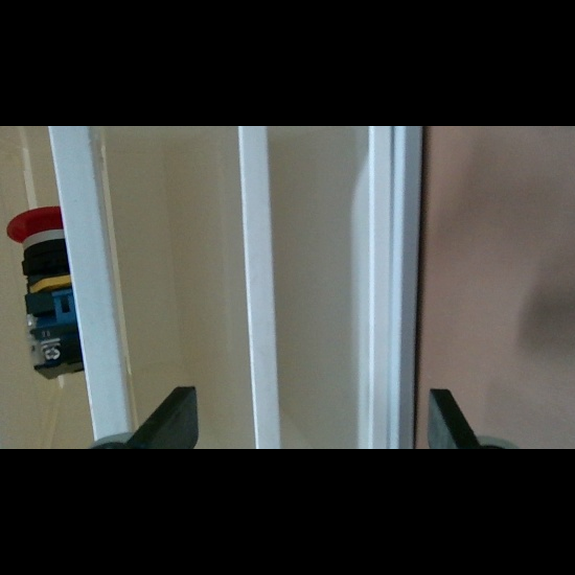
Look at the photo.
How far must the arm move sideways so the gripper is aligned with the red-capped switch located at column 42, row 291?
left by 12.2 centimeters

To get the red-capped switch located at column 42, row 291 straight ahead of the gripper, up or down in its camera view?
up

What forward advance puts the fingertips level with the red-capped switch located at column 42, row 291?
1.9 centimeters

